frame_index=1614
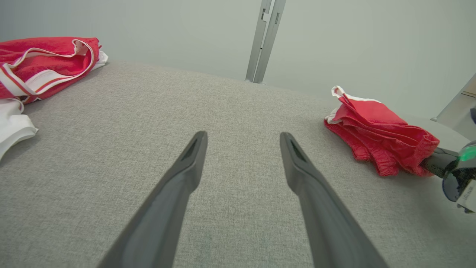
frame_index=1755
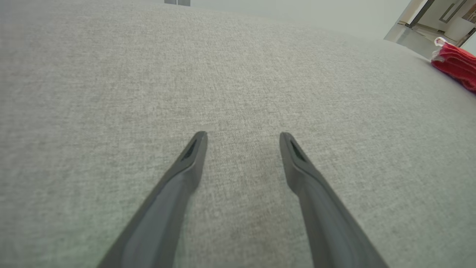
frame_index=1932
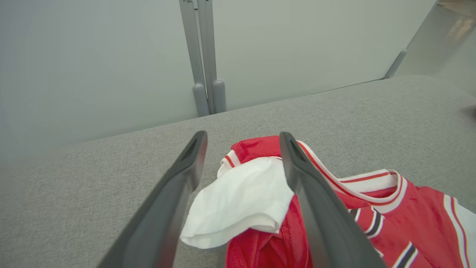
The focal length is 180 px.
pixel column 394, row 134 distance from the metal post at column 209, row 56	48 cm
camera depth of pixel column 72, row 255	17 cm
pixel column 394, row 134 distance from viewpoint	29 cm
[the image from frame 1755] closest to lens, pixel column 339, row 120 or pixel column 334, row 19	Pixel column 339, row 120
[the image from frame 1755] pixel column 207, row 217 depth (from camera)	8 cm
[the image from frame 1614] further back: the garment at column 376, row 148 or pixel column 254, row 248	The garment at column 376, row 148
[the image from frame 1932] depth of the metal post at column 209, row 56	54 cm
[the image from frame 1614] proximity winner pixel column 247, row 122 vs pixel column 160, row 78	Pixel column 247, row 122
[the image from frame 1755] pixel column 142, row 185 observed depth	8 cm
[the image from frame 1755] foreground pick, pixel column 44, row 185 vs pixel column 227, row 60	Pixel column 44, row 185
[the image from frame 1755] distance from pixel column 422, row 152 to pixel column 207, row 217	18 cm
